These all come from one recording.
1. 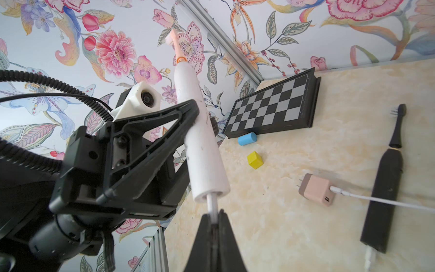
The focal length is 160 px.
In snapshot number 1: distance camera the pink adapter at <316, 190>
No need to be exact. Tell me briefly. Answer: About 288 mm.
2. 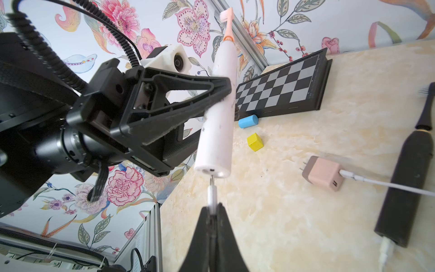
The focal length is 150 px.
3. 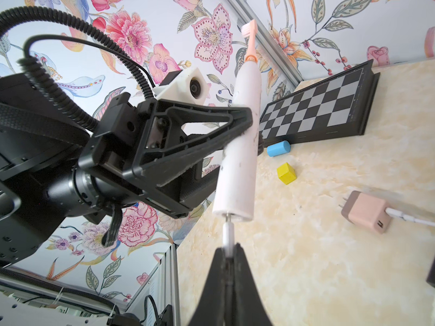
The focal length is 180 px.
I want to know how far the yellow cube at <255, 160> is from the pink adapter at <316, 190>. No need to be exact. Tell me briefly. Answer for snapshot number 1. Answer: Looks like 167 mm.
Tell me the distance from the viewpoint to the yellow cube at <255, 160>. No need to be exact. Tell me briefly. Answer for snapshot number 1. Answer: Looks like 435 mm.
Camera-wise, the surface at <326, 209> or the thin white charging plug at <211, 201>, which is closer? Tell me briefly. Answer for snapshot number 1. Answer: The thin white charging plug at <211, 201> is nearer.
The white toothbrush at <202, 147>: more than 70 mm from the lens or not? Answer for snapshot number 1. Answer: Yes.
